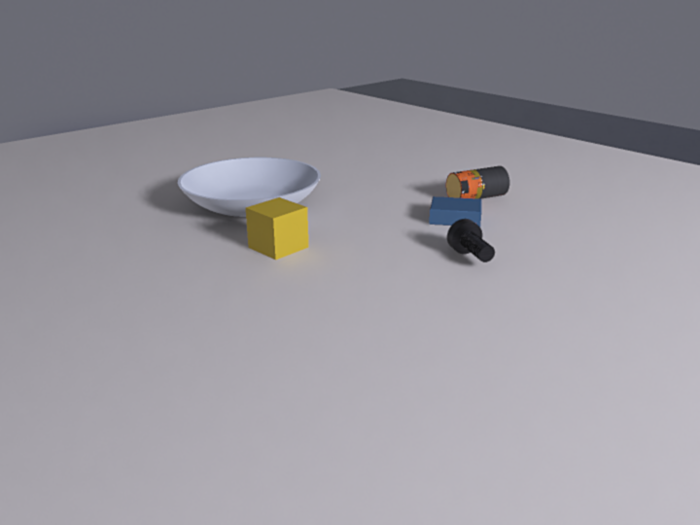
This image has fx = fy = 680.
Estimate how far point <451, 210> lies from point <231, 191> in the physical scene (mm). about 252 millimetres
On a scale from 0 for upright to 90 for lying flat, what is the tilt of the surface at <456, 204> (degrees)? about 90 degrees
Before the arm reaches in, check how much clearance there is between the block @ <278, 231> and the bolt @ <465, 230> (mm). about 126 millimetres
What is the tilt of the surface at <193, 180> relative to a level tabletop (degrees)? about 53 degrees
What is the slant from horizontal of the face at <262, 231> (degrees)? about 90 degrees
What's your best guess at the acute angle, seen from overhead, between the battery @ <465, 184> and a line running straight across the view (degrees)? about 23 degrees
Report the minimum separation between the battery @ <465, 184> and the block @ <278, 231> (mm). about 188 millimetres
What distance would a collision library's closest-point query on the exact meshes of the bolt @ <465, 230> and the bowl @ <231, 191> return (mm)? about 156 millimetres
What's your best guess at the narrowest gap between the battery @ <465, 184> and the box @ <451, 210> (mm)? about 17 millimetres
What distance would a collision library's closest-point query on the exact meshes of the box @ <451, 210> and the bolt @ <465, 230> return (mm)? about 49 millimetres
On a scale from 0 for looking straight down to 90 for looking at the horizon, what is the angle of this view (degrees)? about 65 degrees
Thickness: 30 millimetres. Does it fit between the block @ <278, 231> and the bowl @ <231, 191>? nope
